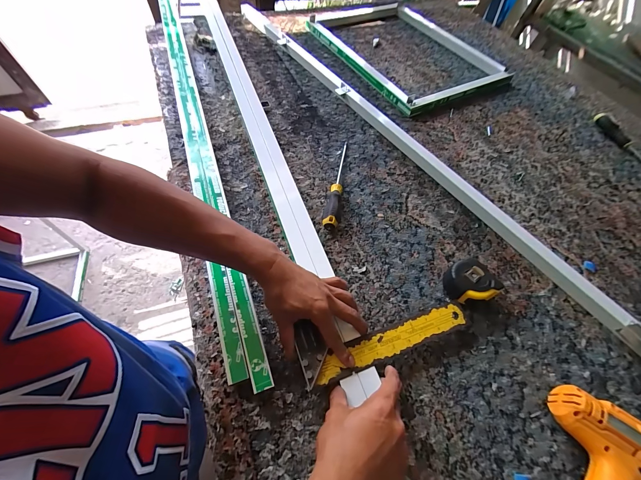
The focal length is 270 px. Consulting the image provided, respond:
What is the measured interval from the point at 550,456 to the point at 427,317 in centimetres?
21.2

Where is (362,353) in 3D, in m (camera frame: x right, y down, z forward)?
(0.057, 0.152, 0.361)

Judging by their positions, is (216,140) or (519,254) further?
(216,140)

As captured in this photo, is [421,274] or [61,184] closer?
[61,184]

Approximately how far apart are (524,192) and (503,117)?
27.3 centimetres

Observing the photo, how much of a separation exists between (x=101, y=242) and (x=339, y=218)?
1586 mm

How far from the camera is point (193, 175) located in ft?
1.677

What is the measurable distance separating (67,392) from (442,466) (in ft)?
1.270

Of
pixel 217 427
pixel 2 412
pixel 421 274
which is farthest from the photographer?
pixel 421 274

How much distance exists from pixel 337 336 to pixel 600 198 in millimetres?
669

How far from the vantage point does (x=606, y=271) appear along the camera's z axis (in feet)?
1.605

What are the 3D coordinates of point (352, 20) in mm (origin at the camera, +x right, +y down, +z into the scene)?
(116, -786, 967)

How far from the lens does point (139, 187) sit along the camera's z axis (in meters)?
0.292

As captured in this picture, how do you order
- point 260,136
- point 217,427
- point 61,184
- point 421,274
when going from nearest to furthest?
point 61,184 → point 217,427 → point 421,274 → point 260,136

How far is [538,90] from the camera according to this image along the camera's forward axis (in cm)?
81.7

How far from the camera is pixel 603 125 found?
0.721 m

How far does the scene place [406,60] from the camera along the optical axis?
33.96 inches

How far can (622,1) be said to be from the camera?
1.560m

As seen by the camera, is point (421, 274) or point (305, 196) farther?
point (305, 196)

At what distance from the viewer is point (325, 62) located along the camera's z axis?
0.827 meters

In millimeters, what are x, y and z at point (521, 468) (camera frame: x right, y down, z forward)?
(245, 277, 328)

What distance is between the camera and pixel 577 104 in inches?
30.96

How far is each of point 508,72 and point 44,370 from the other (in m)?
1.131
